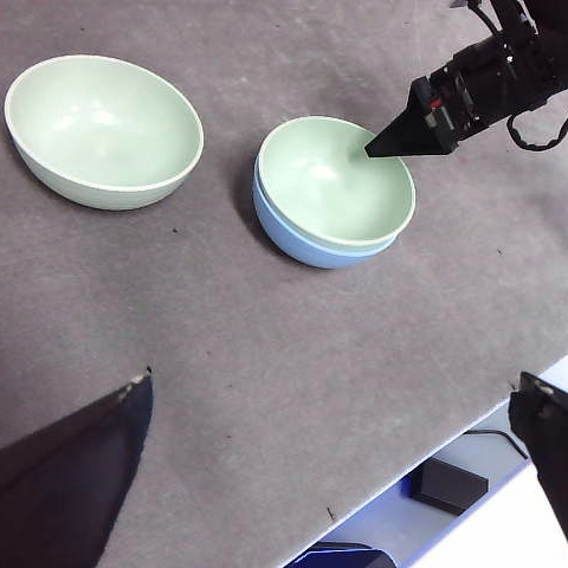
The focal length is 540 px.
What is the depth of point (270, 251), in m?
0.475
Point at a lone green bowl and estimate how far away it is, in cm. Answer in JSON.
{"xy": [102, 124], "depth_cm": 45.7}
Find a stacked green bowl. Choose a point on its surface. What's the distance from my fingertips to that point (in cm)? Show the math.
Where the fingertips would meet: at (334, 393), depth ≈ 13.3 cm
Stacked green bowl: at (334, 184), depth ≈ 52.2 cm
Forward = object depth − fingertip depth = 52.2 − 13.3 = 38.9 cm
Right of the fingertips ≈ -0.1 cm
Down from the fingertips ≈ -12.5 cm
Total distance = √(forward² + right² + down²) = √(38.9² + (-0.1)² + (-12.5)²) = 40.9 cm
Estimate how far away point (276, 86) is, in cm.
60.1
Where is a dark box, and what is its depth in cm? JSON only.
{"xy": [452, 485], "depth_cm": 132.1}
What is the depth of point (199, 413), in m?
0.376
